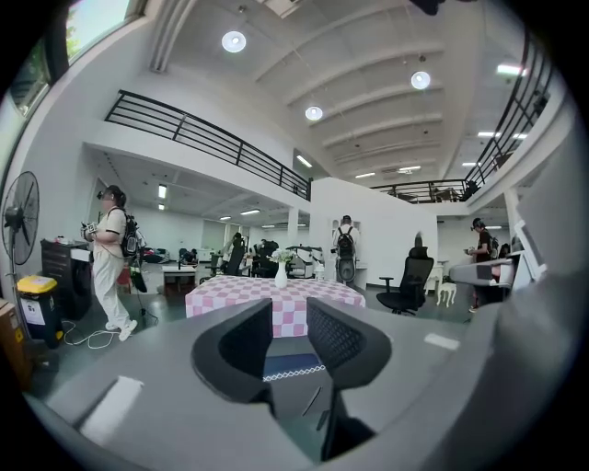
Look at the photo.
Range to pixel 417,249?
1.57 meters

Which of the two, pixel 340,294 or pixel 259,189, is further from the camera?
pixel 259,189

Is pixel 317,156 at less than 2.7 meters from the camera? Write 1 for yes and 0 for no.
0

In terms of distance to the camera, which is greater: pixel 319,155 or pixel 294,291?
pixel 319,155

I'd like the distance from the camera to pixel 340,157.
6.11 meters

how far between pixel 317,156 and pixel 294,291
5.94 meters

